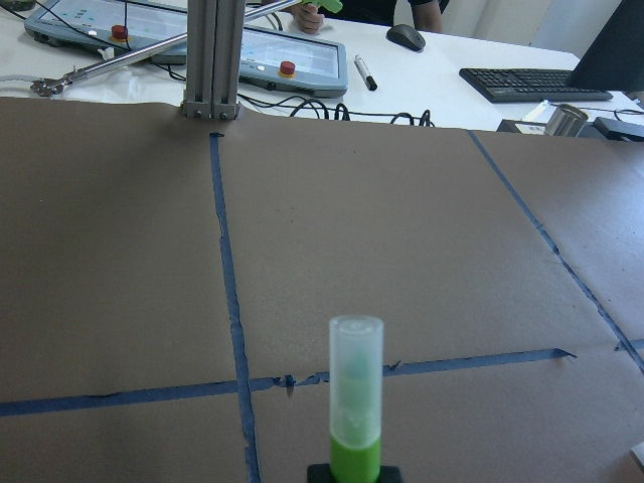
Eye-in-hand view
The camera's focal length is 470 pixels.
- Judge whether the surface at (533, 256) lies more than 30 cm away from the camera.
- Yep.
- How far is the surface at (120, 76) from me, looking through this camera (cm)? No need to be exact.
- About 81 cm.
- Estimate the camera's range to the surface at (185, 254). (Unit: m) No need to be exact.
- About 0.45 m.
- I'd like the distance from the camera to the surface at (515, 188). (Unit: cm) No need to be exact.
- About 66 cm.
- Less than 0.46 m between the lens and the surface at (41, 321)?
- Yep.
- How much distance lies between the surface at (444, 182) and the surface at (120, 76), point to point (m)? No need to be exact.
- About 0.59 m.
